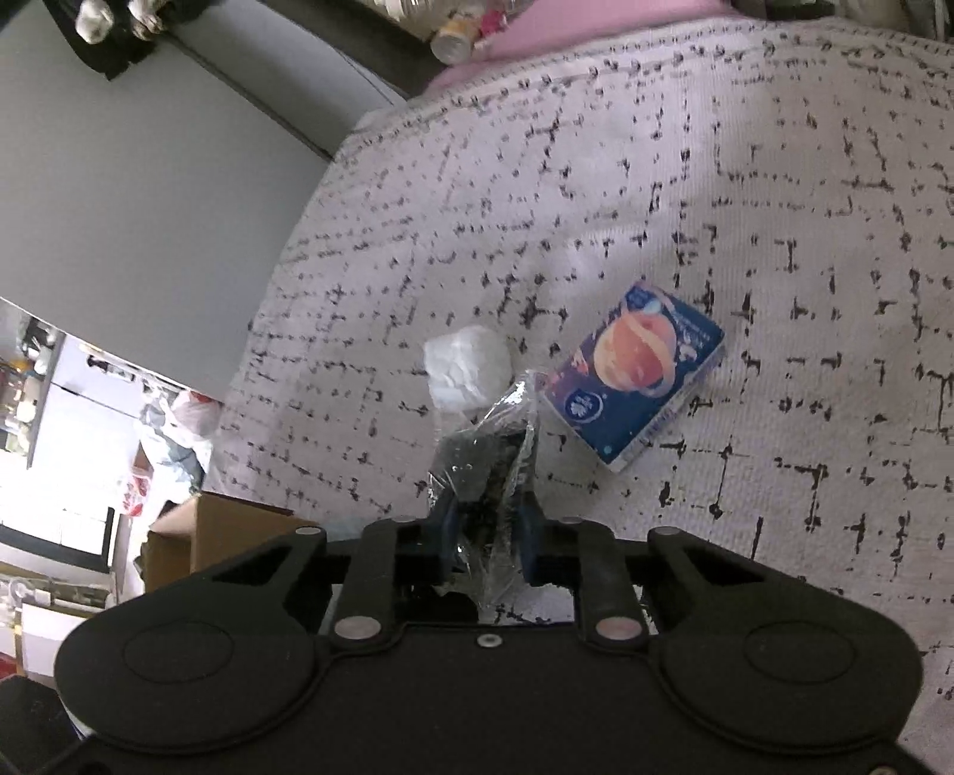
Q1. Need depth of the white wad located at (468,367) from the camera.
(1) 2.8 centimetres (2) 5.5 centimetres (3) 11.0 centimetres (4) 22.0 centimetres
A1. 4

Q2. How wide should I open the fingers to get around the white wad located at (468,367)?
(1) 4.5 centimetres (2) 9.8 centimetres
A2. 1

